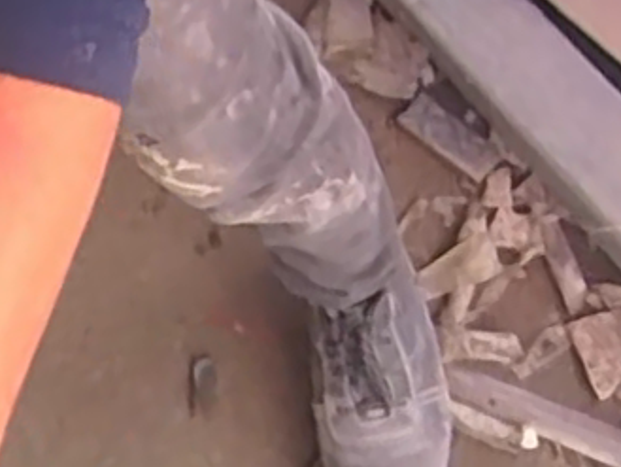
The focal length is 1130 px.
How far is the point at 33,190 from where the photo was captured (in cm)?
32.4

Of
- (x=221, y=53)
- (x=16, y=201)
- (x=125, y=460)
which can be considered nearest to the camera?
(x=16, y=201)

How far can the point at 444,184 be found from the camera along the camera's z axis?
1.190m

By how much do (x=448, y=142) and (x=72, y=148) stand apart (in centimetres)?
87.6

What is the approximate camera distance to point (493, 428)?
1094 millimetres

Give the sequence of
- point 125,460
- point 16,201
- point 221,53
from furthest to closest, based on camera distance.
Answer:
point 125,460 > point 221,53 > point 16,201

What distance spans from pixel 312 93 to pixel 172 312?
1.607 feet

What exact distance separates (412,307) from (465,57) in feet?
0.855

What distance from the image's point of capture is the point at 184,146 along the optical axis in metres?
0.640

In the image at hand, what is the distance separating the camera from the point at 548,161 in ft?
3.582

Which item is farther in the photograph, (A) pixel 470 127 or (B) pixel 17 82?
(A) pixel 470 127

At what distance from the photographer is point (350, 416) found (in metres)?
1.030

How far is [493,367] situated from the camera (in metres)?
1.125

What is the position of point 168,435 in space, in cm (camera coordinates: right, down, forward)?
(-13.5, 19.3, 112.5)

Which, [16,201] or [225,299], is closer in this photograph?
[16,201]

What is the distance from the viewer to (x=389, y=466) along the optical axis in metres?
1.026

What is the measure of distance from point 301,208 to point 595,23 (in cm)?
50.5

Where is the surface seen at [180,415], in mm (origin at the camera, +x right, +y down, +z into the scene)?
(-126, 174, 1130)

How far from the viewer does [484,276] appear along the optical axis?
1.139 m

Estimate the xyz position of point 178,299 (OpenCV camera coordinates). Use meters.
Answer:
(-0.132, 0.065, 1.157)

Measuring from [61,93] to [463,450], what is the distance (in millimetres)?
843

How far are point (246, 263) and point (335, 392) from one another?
19.3 centimetres

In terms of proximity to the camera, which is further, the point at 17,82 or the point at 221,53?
the point at 221,53
